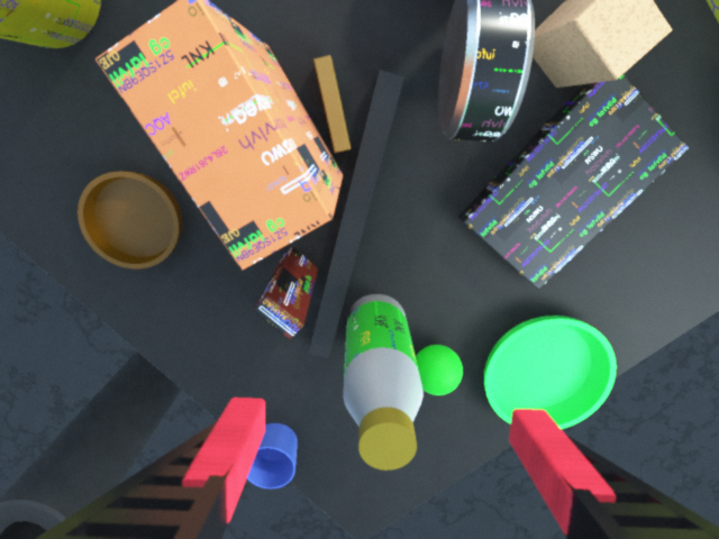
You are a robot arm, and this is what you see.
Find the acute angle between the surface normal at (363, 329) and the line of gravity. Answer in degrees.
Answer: 90°
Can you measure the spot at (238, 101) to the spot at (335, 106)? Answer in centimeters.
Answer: 12.9 centimetres
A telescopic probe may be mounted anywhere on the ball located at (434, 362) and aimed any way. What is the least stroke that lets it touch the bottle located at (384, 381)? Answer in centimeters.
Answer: 1.5 centimetres
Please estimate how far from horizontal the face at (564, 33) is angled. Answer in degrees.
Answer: 90°
